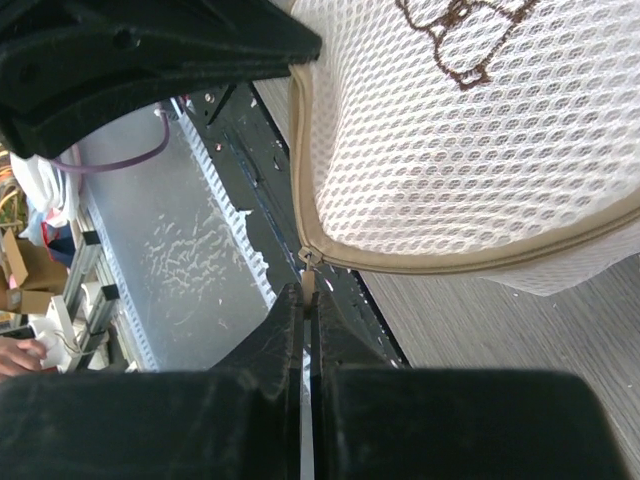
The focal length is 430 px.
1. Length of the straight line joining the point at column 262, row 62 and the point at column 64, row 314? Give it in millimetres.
955mm
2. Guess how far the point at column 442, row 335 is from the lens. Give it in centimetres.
32cm
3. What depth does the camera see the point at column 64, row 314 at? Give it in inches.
37in
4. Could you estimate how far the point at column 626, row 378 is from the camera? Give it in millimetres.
241mm
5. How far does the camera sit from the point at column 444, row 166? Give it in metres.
0.14m
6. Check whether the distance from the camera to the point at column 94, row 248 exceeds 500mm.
yes
